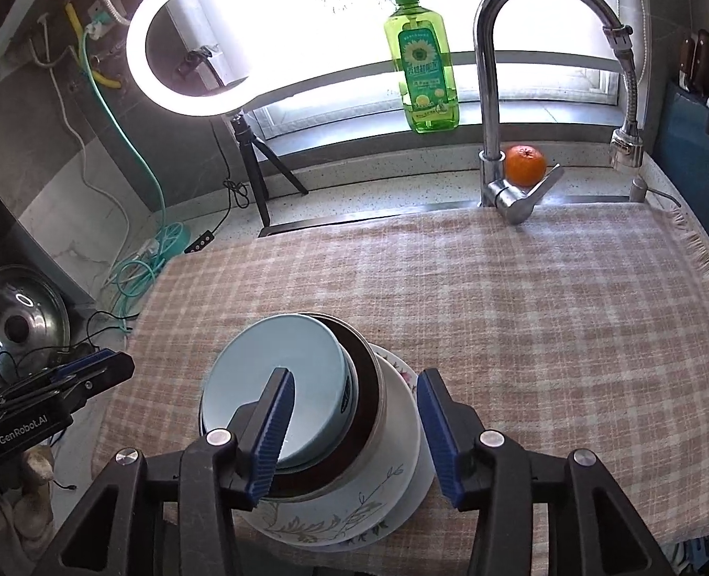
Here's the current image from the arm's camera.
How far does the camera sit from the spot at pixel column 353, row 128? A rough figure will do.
22in.
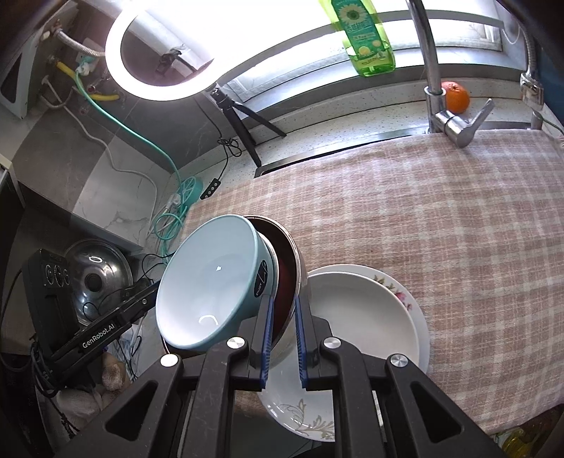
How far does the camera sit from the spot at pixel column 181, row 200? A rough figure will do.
23in.
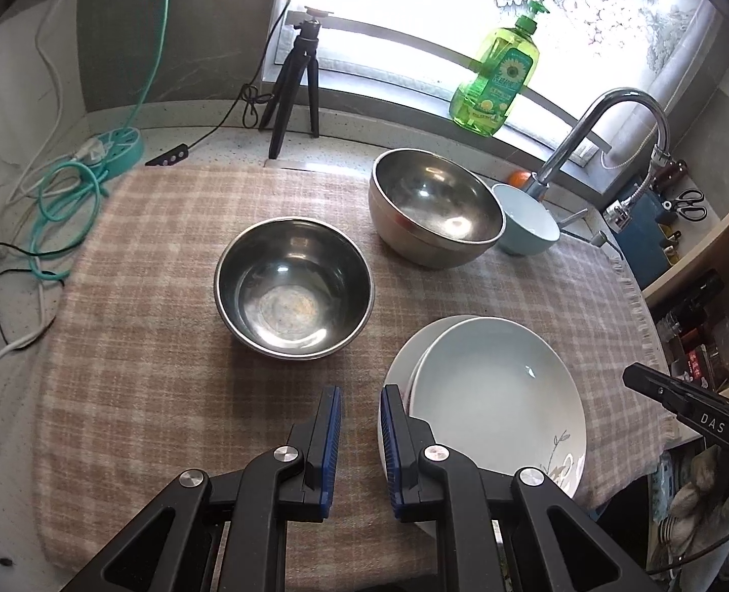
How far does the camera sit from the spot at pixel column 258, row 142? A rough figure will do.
17in.
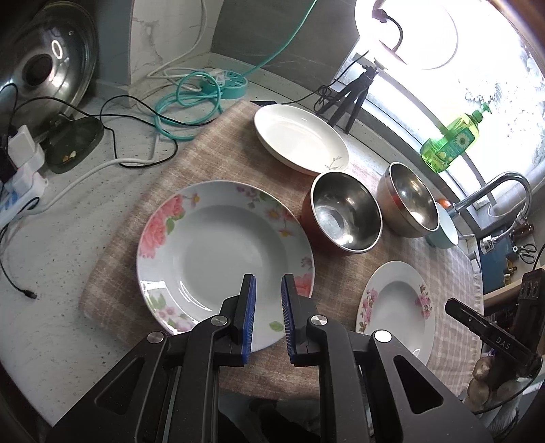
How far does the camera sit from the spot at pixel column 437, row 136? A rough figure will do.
16in.
